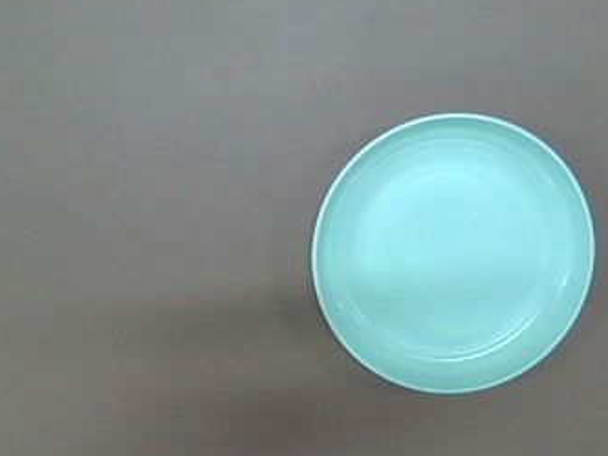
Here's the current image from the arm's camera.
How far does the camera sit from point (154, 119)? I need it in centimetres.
50.9 centimetres

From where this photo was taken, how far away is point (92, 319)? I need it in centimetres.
52.6 centimetres

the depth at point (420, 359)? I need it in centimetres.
51.4 centimetres

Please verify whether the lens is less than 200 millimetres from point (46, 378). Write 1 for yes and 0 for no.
0

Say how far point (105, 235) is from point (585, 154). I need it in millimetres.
350 millimetres

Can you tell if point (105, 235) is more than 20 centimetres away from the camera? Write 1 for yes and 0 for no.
1

